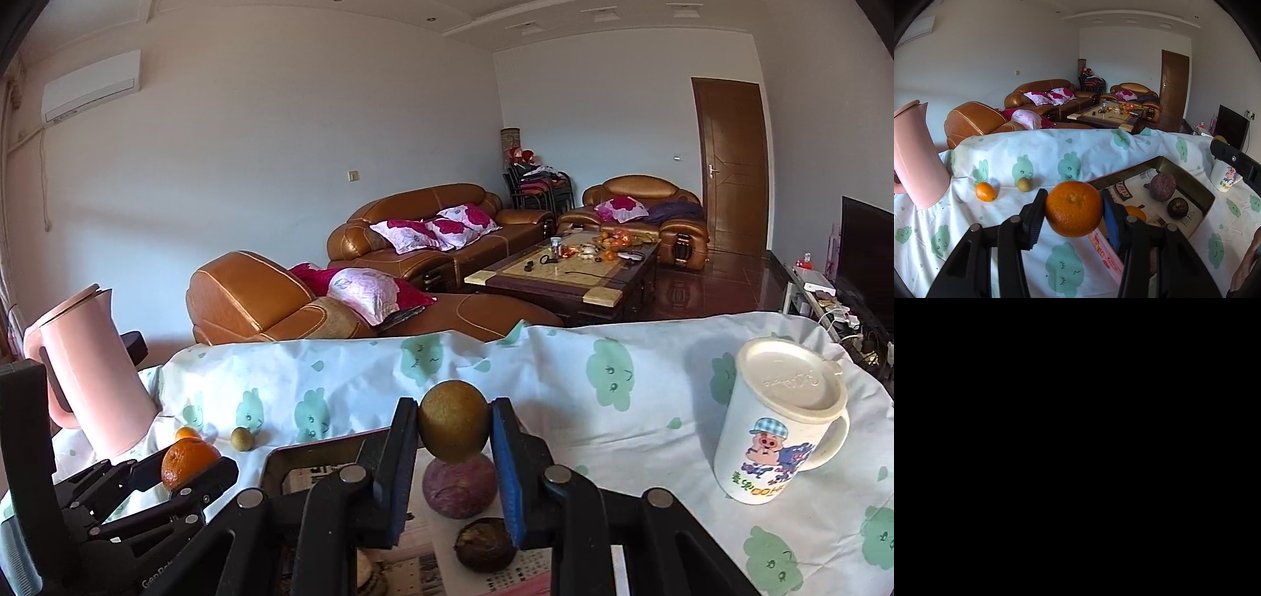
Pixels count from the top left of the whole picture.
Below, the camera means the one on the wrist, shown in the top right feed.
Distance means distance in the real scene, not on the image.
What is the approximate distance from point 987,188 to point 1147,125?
3342 millimetres

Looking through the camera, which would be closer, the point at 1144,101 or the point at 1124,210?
the point at 1124,210

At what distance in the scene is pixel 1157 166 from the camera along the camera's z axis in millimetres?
259

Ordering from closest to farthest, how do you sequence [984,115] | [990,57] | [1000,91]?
[984,115] < [990,57] < [1000,91]

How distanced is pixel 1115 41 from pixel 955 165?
4726mm

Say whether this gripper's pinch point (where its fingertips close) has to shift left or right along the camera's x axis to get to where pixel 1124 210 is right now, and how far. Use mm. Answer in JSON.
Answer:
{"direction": "right", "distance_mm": 35}

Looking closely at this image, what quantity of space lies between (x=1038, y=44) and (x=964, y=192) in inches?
135.49

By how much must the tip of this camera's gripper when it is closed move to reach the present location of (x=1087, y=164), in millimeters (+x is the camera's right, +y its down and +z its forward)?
(27, -21, 134)

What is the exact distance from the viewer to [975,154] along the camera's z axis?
25.5 cm

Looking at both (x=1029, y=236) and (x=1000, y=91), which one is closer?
(x=1029, y=236)

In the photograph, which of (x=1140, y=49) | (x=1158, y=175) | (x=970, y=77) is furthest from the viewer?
(x=1140, y=49)

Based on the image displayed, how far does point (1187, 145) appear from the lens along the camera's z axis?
0.272 m

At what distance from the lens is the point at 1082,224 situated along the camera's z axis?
3.42 inches

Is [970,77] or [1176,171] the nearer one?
[1176,171]

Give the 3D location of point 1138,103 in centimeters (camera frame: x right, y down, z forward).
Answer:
(151.5, -124.2, 285.1)

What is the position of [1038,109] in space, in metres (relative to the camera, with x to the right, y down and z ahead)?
(-0.520, -0.705, 1.955)

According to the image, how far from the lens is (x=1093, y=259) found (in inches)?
5.26

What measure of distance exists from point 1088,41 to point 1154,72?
226.5 cm

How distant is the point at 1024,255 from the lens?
135 millimetres

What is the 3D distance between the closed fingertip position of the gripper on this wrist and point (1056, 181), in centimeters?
12.5

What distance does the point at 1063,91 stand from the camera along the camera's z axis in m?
2.833

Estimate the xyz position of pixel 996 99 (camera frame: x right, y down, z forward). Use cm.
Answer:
(-137.7, -103.1, 208.4)

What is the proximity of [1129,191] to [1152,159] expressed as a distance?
3.08 inches

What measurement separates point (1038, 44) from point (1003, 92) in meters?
1.469

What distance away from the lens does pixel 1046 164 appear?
0.868ft

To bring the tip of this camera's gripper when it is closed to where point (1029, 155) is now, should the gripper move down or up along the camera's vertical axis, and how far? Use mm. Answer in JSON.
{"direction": "up", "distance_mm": 37}

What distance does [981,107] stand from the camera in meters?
0.967
